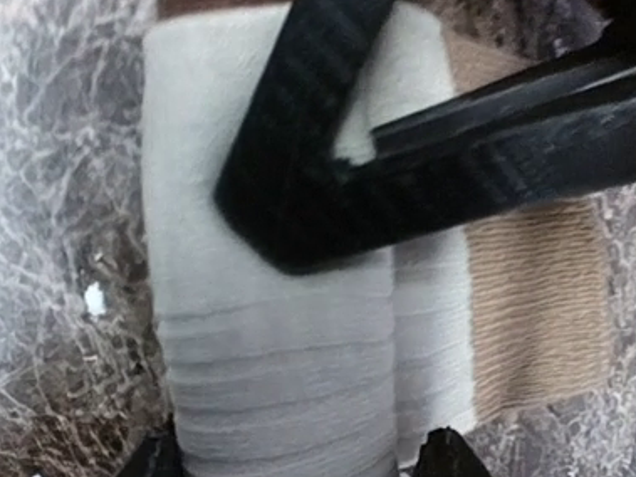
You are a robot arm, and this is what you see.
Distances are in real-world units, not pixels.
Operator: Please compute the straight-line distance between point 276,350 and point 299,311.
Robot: 0.6 cm
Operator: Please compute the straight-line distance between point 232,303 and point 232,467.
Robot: 2.3 cm
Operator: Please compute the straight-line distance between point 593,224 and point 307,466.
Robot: 7.9 cm
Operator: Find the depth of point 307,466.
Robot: 7.5 cm
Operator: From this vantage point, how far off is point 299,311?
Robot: 7.3 cm
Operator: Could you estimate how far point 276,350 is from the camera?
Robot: 7.3 cm
